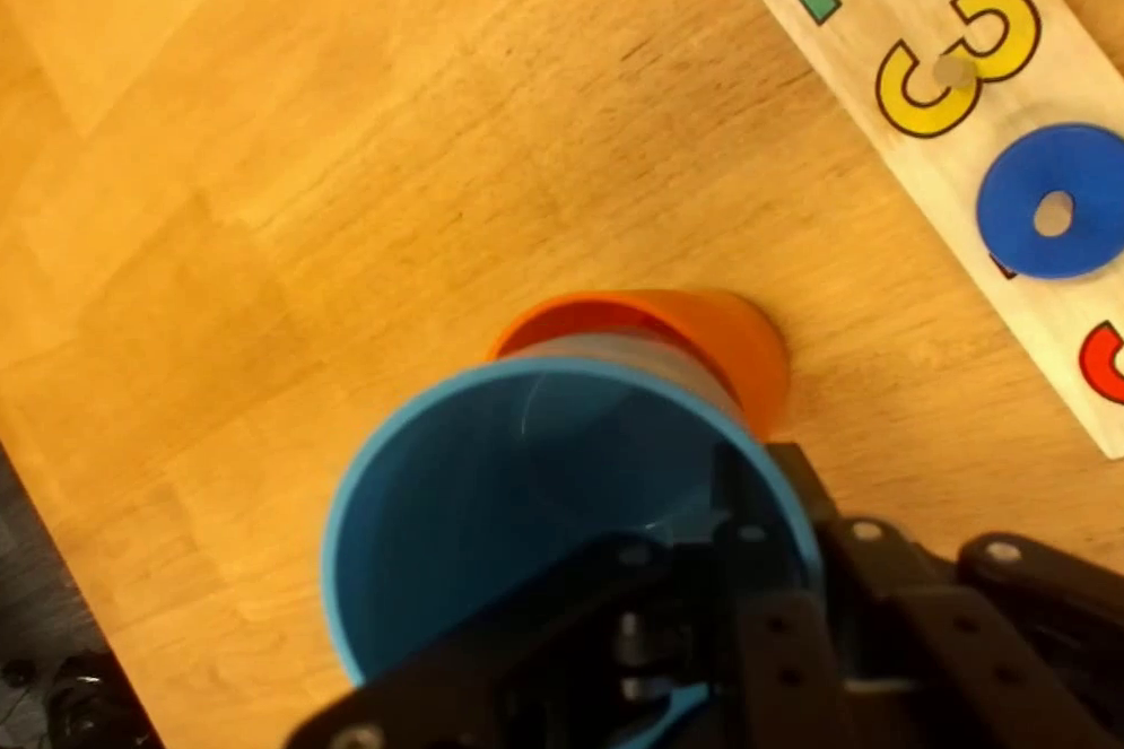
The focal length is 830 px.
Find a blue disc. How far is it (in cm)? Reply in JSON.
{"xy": [1073, 159], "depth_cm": 19.9}
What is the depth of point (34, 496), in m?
0.530
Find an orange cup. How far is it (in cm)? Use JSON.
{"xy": [702, 320], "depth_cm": 20.5}
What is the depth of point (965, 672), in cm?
8.9
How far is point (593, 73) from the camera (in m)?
0.272
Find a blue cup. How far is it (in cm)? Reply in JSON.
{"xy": [546, 455], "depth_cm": 19.7}
